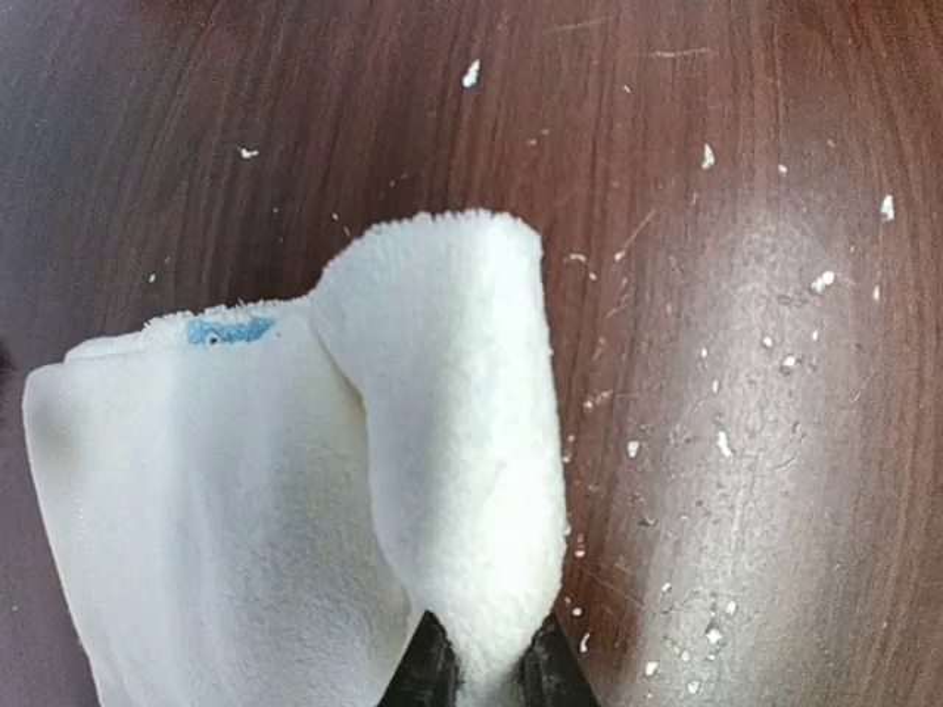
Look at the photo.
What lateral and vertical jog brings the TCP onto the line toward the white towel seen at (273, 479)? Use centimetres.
left by 5.0, then up by 2.0
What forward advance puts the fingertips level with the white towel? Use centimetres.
2.2
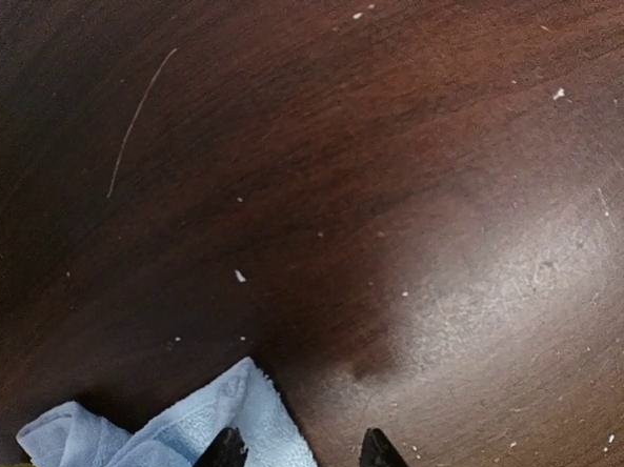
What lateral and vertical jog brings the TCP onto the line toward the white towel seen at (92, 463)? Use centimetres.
left by 8.6, then down by 3.6
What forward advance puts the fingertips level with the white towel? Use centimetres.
0.6
